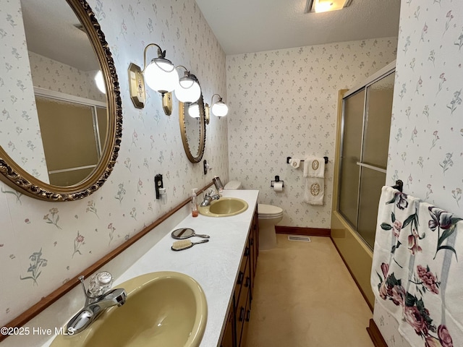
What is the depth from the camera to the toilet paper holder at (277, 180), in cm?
271.3
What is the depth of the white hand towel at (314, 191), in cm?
258.0
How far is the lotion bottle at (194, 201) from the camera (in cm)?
148.0
